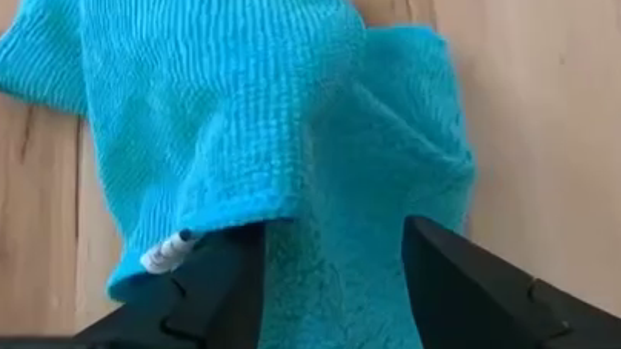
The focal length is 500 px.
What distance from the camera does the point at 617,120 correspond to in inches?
8.06

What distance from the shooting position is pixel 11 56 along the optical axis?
164 millimetres

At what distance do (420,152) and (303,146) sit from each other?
2.55 inches

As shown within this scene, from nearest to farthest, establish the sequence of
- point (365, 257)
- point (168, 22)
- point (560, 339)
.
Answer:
point (560, 339) < point (168, 22) < point (365, 257)

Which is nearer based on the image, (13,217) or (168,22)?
(168,22)

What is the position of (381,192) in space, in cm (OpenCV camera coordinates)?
(2.3, 0.6, 16.2)

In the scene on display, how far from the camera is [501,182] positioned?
19.4 centimetres

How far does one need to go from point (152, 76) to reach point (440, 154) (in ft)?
0.307

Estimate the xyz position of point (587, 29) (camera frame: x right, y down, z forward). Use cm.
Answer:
(11.8, -6.2, 21.2)

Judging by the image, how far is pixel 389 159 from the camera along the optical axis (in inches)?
6.31

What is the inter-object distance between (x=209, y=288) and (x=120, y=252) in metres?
0.116

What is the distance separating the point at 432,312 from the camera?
9.1 centimetres

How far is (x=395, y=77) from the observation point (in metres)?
0.176

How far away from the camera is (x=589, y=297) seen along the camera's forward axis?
0.188m

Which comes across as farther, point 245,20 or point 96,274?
point 96,274

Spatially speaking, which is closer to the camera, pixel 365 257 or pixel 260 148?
pixel 260 148

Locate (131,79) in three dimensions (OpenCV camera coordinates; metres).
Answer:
(-0.049, -0.026, 0.135)

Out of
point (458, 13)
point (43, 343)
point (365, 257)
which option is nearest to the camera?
point (43, 343)

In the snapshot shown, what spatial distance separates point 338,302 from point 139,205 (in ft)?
0.212

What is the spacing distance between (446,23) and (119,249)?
0.509ft

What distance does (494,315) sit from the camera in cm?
7.0

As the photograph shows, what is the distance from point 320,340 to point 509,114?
11.9cm

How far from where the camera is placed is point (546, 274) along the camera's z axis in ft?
0.618
